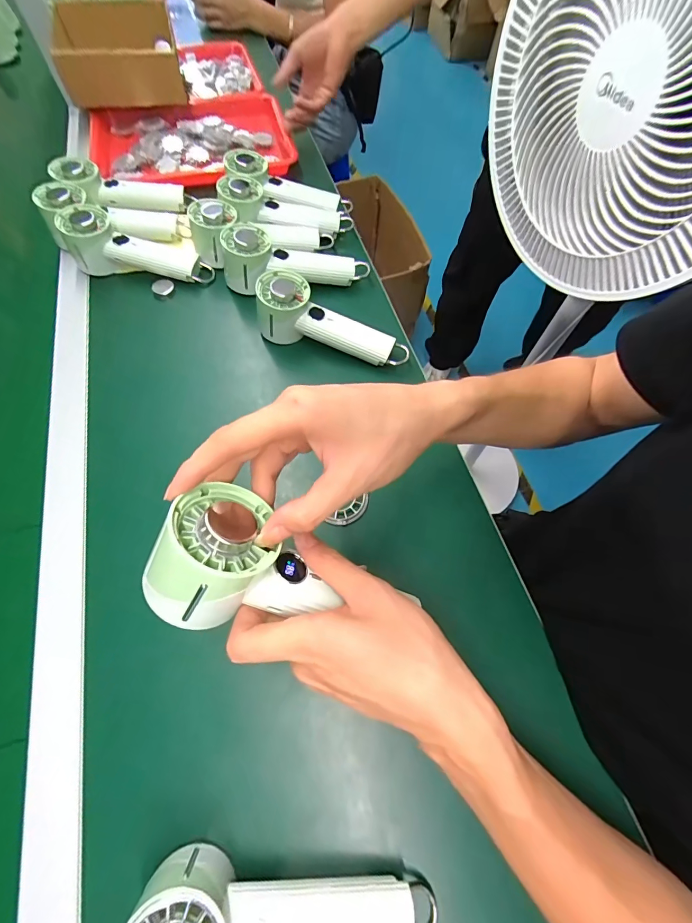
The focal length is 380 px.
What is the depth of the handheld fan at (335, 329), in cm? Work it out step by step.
Opposite edges: (260, 275), (397, 366)
True size ~ 19.9 cm
Apparent size = sqrt((397 - 260)**2 + (366 - 275)**2) = 164 px
Distance = focal length * true size / apparent size = 380 * 19.9 / 164 = 46.1 cm
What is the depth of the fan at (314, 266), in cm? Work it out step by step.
Opposite edges: (224, 279), (369, 265)
True size ~ 19.6 cm
Apparent size = sqrt((369 - 224)**2 + (279 - 265)**2) = 146 px
Distance = focal length * true size / apparent size = 380 * 19.6 / 146 = 51.0 cm
